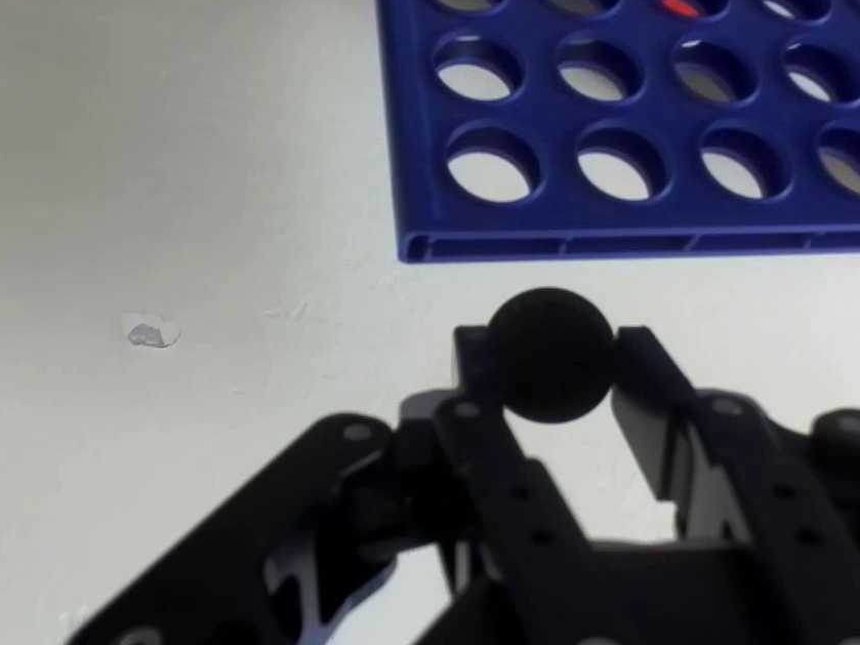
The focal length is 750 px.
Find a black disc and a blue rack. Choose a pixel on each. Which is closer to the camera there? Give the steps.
Black disc: pixel (551, 333), depth: about 16.5 cm
Blue rack: pixel (820, 48), depth: about 21.8 cm
Comparison: 16.5 < 21.8
Answer: black disc
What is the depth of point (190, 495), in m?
0.257
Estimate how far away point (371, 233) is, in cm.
34.4
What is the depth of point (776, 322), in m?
0.518
